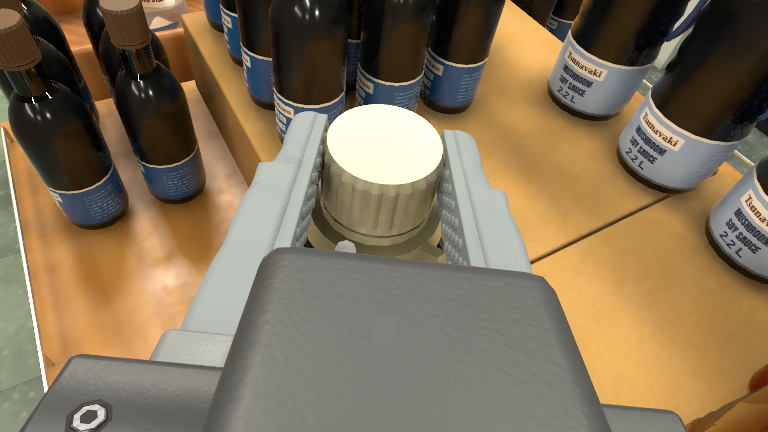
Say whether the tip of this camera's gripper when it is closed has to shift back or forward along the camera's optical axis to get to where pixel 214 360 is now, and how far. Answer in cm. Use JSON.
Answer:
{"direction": "back", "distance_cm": 9.4}

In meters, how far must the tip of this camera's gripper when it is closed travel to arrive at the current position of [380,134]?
0.02

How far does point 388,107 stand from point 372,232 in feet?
0.13

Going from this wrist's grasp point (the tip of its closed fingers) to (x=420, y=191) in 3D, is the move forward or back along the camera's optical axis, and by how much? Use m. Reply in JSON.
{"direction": "back", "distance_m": 0.025}

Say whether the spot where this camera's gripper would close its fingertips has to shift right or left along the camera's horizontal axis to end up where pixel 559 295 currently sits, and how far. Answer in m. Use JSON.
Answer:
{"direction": "right", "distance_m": 0.175}

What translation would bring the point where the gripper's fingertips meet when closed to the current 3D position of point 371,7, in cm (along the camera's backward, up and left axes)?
(-32.1, 18.3, 1.2)

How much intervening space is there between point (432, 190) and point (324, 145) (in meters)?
0.04

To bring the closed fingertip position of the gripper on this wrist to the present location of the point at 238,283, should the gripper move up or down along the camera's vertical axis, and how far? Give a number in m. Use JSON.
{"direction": "down", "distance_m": 0.037}

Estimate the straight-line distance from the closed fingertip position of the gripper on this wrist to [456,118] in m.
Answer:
0.49

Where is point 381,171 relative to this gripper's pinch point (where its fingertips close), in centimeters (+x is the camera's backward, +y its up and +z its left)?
(2.7, -1.2, 0.0)

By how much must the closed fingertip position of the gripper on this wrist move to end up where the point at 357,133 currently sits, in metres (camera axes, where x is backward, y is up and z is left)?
(0.018, 0.000, 0.008)

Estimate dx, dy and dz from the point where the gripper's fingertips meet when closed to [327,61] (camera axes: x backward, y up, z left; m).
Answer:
(-0.300, 0.123, 0.053)

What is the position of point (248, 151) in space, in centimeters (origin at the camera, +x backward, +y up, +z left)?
(-60.4, 7.9, 16.7)

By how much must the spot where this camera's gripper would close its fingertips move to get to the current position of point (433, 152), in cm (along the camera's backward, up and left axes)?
(2.0, -0.5, -1.5)

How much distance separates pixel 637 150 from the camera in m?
0.58

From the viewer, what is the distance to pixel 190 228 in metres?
0.64

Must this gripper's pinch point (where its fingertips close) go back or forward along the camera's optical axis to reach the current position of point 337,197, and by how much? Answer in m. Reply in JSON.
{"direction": "back", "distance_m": 0.018}

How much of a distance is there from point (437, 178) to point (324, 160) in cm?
3.4

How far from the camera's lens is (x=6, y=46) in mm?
437

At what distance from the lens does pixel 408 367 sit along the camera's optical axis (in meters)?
0.04
